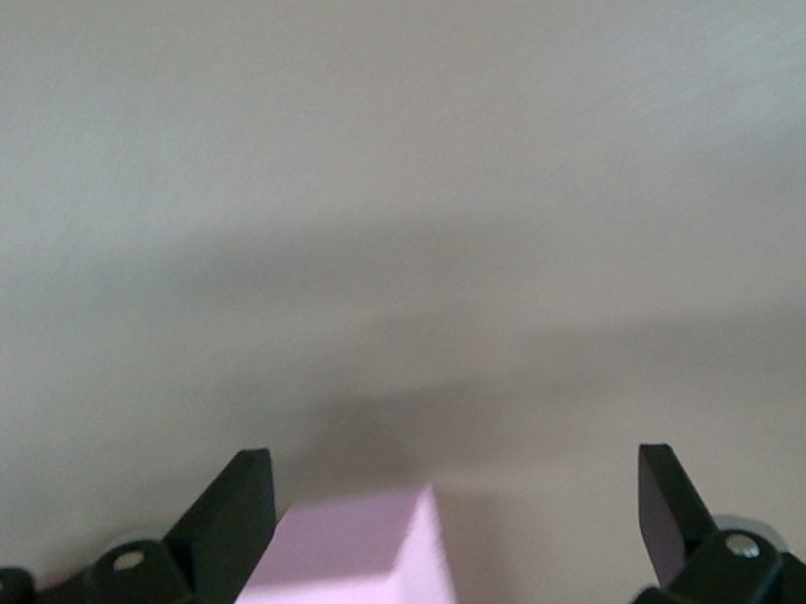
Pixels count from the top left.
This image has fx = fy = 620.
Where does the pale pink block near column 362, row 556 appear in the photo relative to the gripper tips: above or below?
In the photo, the pale pink block near column 362, row 556 is below the gripper tips.

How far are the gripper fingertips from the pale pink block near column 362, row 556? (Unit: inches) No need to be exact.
Estimated at 4 inches.

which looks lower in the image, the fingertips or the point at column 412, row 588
The point at column 412, row 588 is lower in the image.

